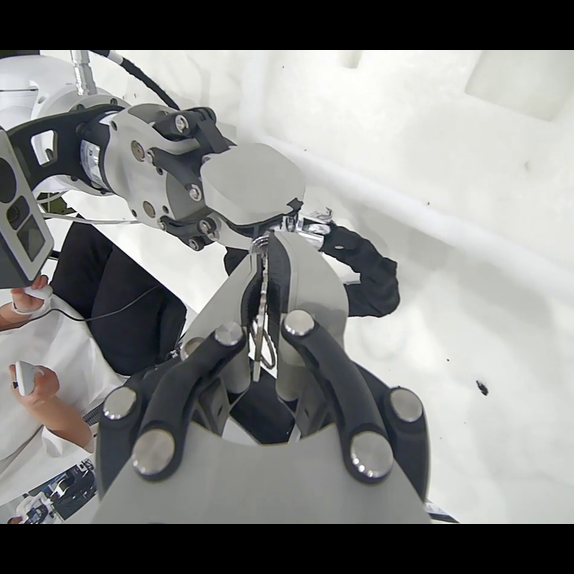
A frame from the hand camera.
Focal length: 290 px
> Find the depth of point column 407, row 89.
Its depth is about 153 millimetres.
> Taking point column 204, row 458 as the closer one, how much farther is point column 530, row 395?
Point column 530, row 395 is farther by 181 millimetres.
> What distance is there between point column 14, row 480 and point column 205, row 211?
Best guess: 837 millimetres.
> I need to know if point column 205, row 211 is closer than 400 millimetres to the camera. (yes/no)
Yes
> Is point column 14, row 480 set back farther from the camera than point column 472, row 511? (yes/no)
Yes
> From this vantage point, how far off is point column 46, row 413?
Close to 590 millimetres.
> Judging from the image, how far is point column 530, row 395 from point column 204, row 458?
287 millimetres or so.
